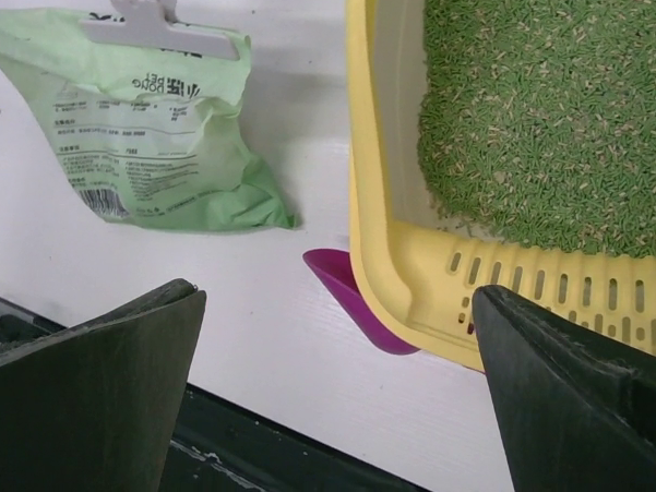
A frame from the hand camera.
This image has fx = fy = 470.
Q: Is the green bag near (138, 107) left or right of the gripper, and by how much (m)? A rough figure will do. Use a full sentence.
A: The left/right gap between the gripper fingers and the green bag near (138, 107) measures 0.17 m to the left.
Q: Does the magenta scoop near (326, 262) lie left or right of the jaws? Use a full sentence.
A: Relative to the end effector, the magenta scoop near (326, 262) falls on the left.
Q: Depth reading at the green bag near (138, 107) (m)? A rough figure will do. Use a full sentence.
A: The distance from the camera to the green bag near (138, 107) comes out to 0.40 m.
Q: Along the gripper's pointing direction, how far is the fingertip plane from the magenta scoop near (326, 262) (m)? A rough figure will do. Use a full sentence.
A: Along where the gripper points, the separation between its tips and the magenta scoop near (326, 262) is 0.14 m.
